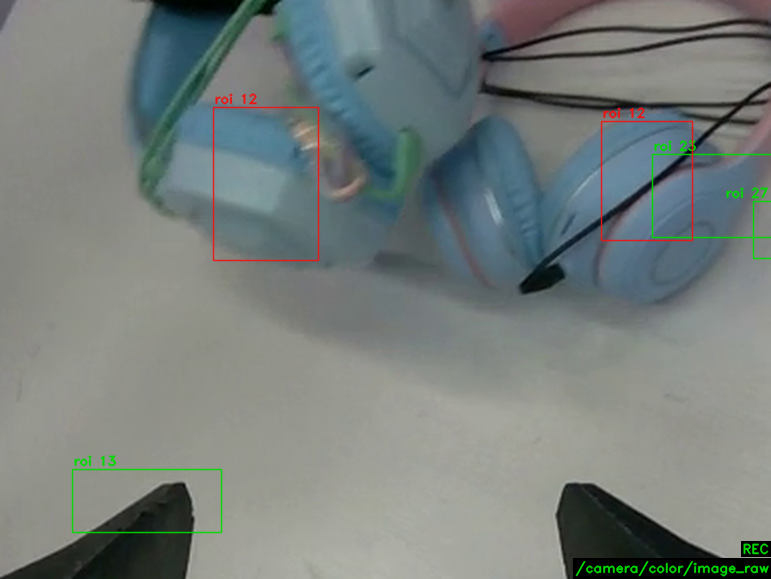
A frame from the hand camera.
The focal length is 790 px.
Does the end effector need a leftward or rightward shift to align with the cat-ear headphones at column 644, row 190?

Should be right.

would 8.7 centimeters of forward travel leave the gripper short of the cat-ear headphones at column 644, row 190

yes

